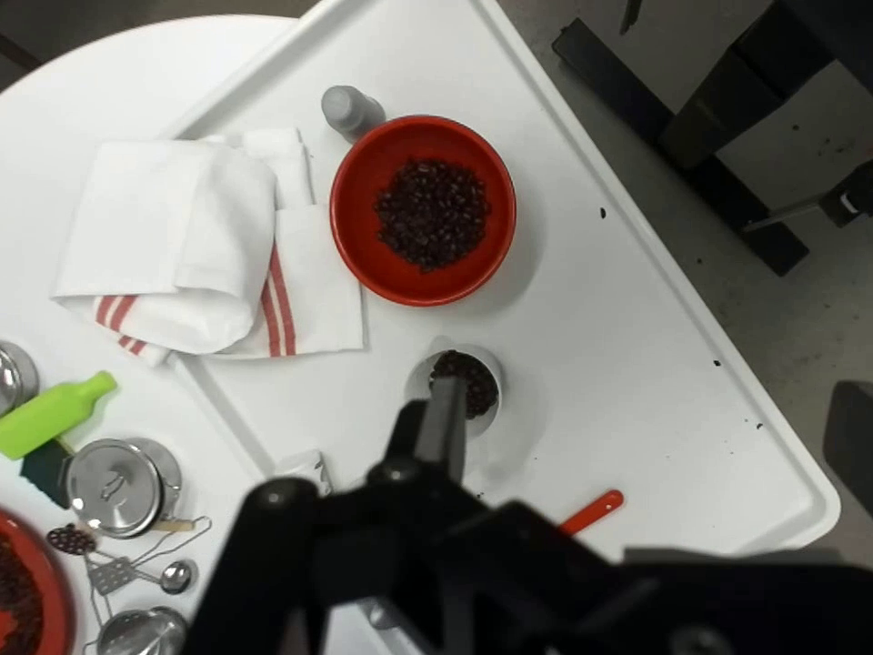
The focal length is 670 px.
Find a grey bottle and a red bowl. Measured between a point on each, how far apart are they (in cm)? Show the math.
Grey bottle: pixel (353, 110), depth ≈ 58.7 cm
Red bowl: pixel (355, 210), depth ≈ 61.4 cm
Offset across the image ≈ 8.3 cm
Depth offset = 61.4 − 58.7 = 2.7 cm
Total distance = √(offset across the image² + depth offset²) = √(8.3² + 2.7²) = 8.7 cm
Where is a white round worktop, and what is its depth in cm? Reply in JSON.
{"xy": [21, 173], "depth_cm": 67.6}
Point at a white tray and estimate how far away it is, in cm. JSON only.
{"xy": [627, 299], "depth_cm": 61.9}
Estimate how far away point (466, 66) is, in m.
0.625
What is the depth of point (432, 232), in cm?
63.3
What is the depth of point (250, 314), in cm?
57.4
